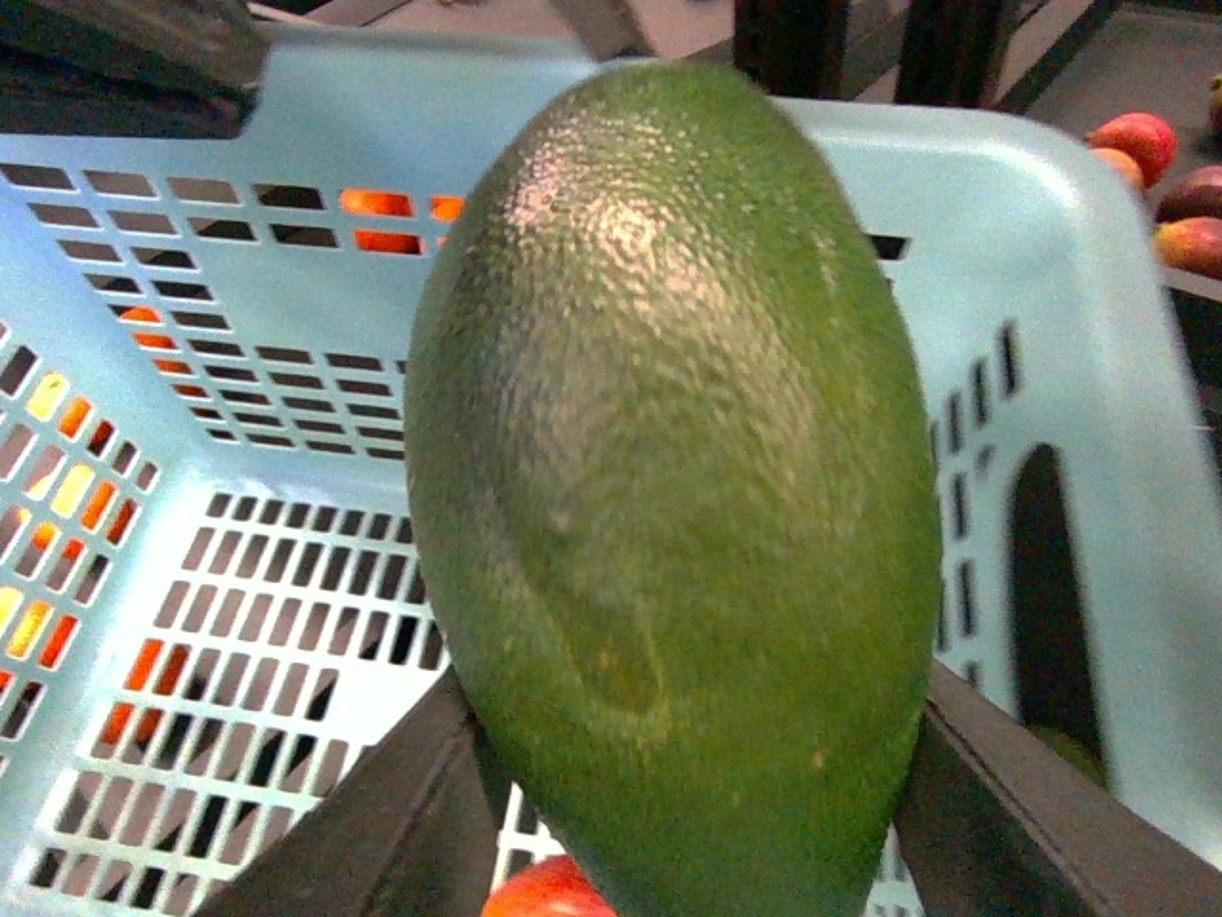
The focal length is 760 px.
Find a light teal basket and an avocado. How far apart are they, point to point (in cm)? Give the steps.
Light teal basket: at (1125, 384), depth ≈ 15.8 cm
Avocado: at (667, 497), depth ≈ 6.5 cm
Difference in the image plane ≈ 10.5 cm
Depth difference = 15.8 - 6.5 = 9.3 cm
Total distance = √(difference in the image plane² + depth difference²) = √(10.5² + 9.3²) = 14.0 cm
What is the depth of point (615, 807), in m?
0.072
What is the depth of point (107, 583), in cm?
33.2
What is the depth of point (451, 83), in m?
0.203
